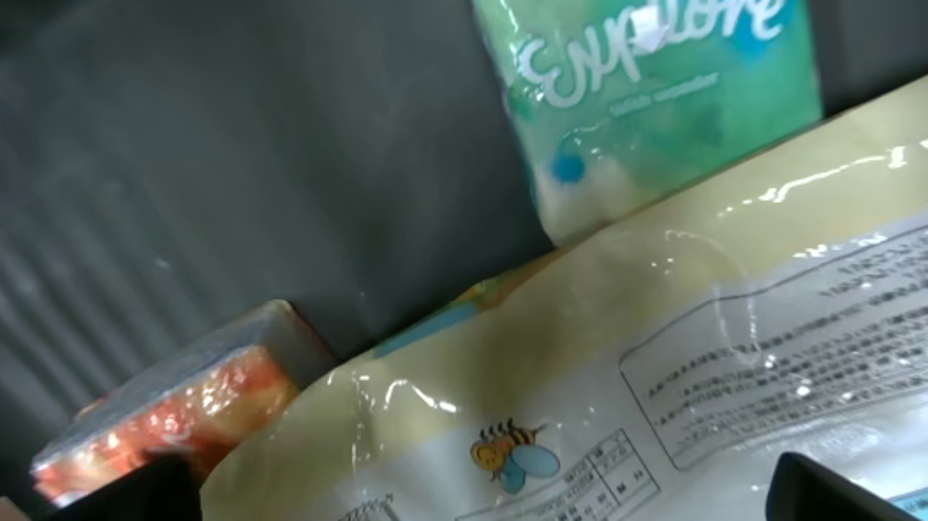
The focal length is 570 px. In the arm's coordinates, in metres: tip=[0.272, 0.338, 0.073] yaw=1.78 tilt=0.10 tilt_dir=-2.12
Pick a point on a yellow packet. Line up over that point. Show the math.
Yellow packet: pixel (677, 405)
Spot straight below the gripper: (491, 381)
Gap right in the image ~ 0.041 m
Gap up in the image ~ -0.007 m
Image right, in the arm's axes = (cos(yaw), sin(yaw)) = (cos(1.78), sin(1.78)) = (-0.208, 0.978)
Image up, in the arm's axes = (-sin(yaw), cos(yaw)) = (-0.978, -0.208)
Move = gap right * image right + gap up * image up = 0.041 * (-0.208, 0.978) + (-0.007) * (-0.978, -0.208) = (-0.002, 0.042) m
Target = tip + move = (0.272, 0.338) + (-0.002, 0.042) = (0.270, 0.380) m
Length of the move = sqrt((-0.002)**2 + 0.042**2) = 0.042 m
Lined up to begin with (within 0.02 m)? 0.042 >= 0.02, so no
